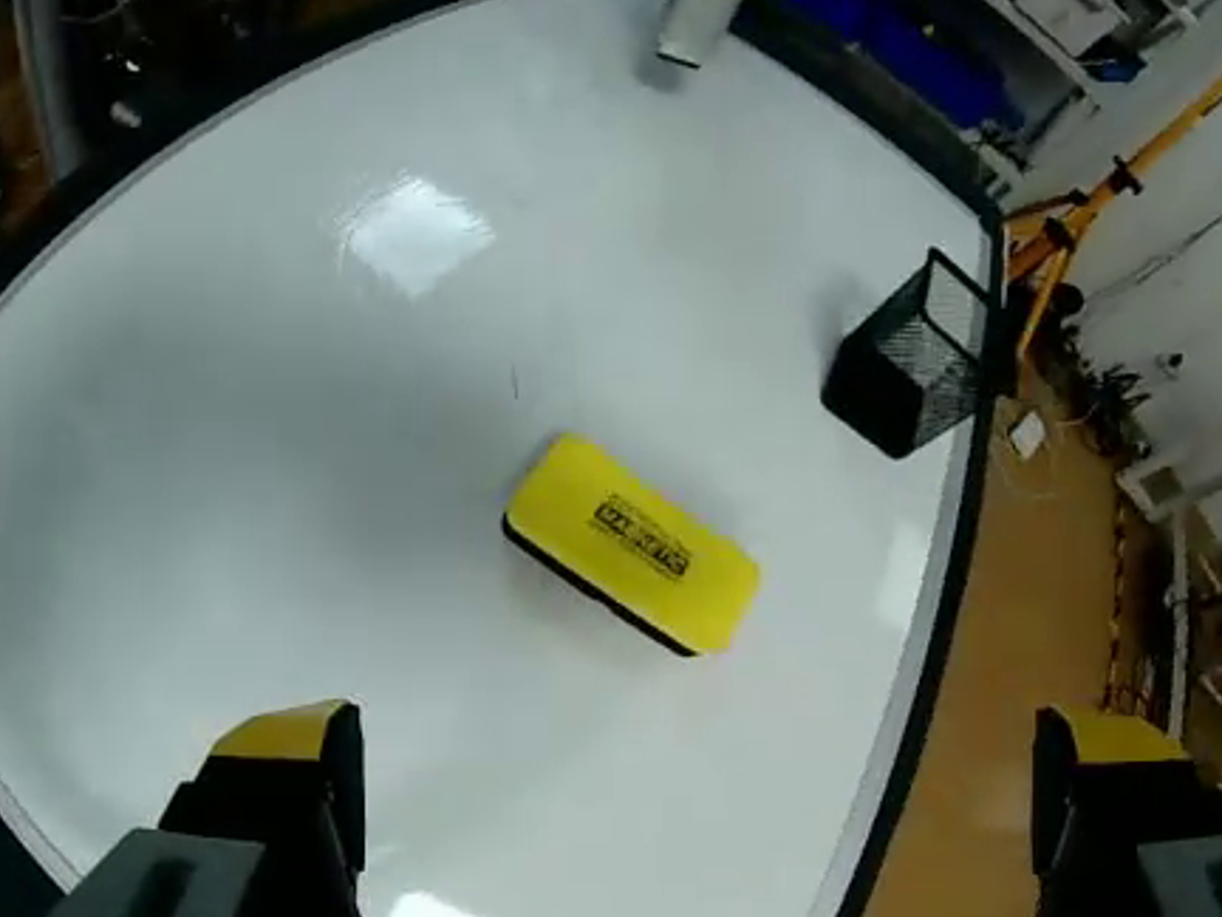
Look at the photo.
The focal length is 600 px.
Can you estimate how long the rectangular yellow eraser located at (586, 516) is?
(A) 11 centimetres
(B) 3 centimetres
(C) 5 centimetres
(A) 11 centimetres
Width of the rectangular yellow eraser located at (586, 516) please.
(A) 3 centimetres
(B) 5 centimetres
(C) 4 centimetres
(B) 5 centimetres
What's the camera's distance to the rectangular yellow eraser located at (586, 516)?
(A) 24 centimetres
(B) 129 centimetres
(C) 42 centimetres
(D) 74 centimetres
(A) 24 centimetres
